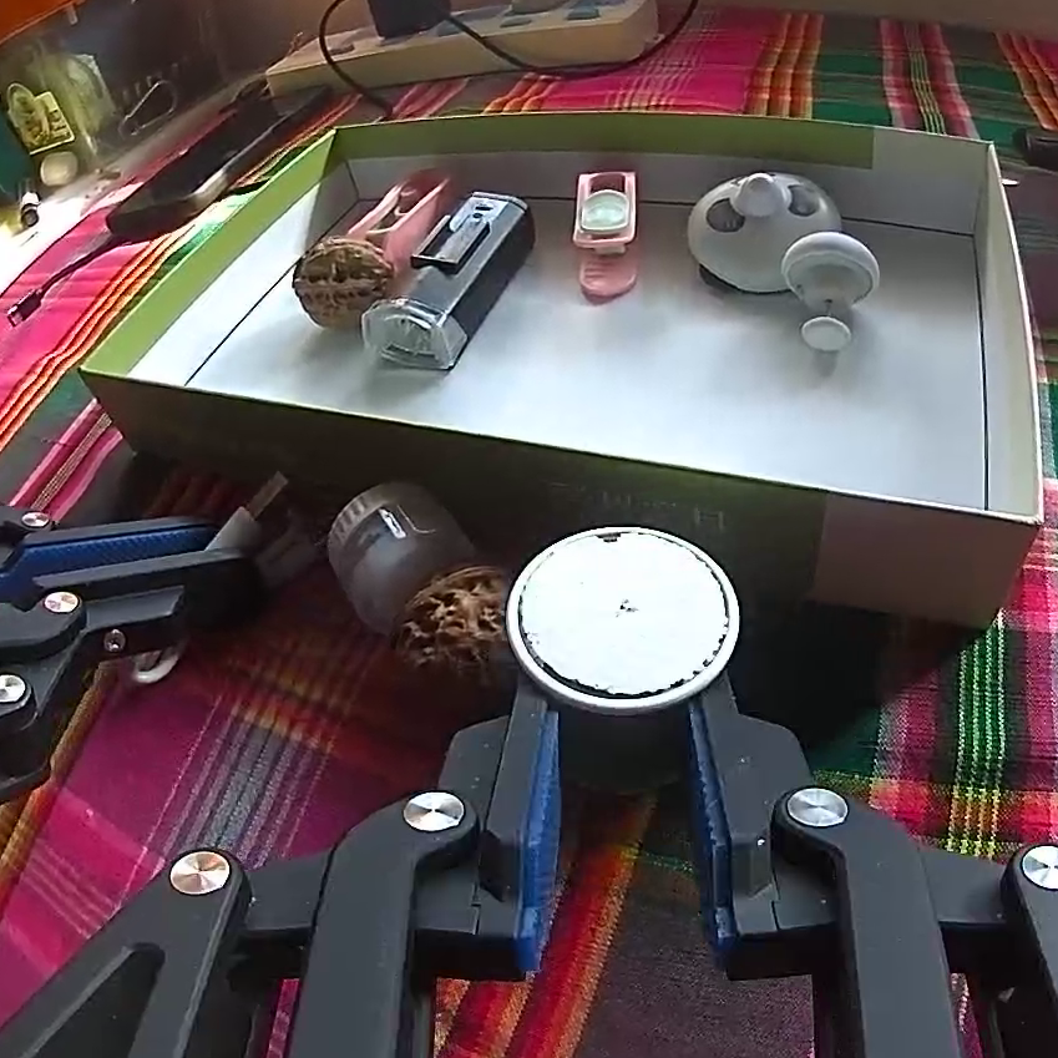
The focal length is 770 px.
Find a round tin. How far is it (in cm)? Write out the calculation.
Location: (622, 632)
Edge pixels: (542, 692), (737, 606)
Apparent size = √((737 - 542)² + (692 - 606)²) = 213 px
True size ≈ 3.1 cm
Depth = focal length · true size / apparent size = 770 · 3.1 / 213 = 11.2 cm
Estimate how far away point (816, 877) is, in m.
0.07
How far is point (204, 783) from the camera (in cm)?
13.5
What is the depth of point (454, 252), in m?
0.21
